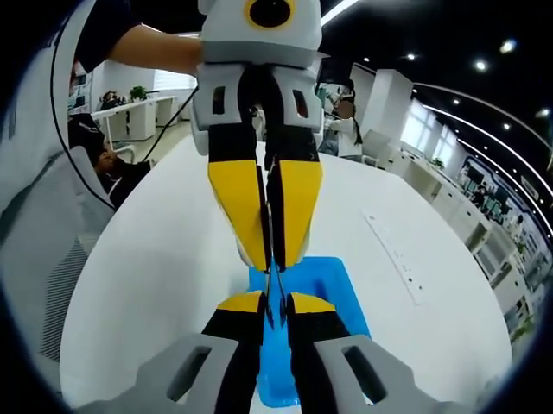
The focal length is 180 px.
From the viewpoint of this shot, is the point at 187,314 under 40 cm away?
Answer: yes
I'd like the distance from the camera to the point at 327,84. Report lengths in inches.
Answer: I'd estimate 61 in.
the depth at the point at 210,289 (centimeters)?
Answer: Roughly 21 cm from the viewpoint.
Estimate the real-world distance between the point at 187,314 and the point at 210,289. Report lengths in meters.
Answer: It comes to 0.05 m.
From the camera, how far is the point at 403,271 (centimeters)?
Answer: Around 30 cm.
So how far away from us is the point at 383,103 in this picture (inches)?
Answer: Depth: 121 in.
